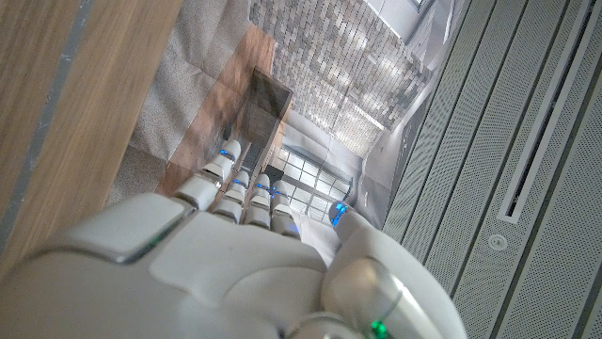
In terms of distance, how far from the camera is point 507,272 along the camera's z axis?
974 millimetres

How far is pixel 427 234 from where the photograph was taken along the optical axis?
133.3 cm

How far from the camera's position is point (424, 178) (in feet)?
4.823

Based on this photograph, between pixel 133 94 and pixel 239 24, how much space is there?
299 millimetres

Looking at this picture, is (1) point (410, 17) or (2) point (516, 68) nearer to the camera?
(1) point (410, 17)

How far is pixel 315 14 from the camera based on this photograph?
60.4cm

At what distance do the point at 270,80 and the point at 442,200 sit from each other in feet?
4.278

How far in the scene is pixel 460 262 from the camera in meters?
1.139

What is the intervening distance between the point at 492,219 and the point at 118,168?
5.096 ft

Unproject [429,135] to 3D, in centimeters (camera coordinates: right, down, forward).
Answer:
(96.4, -26.6, 151.8)

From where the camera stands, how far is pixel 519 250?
0.964m

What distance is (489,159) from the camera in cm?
117.0

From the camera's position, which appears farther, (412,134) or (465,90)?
(465,90)

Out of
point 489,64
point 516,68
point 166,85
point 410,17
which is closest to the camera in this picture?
point 166,85

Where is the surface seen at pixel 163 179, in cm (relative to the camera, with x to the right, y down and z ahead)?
(-31.9, 1.0, 49.7)

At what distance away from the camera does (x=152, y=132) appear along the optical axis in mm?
479

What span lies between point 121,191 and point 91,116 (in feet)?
0.766

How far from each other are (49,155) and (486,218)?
1.575 meters

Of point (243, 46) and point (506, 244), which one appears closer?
point (243, 46)

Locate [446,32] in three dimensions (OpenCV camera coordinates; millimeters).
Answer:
(576, -507, 805)

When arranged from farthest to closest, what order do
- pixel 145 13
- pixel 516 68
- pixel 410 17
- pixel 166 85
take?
pixel 516 68 → pixel 410 17 → pixel 166 85 → pixel 145 13

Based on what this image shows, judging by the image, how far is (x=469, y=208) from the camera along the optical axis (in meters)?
1.183

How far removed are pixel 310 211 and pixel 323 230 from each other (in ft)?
0.262
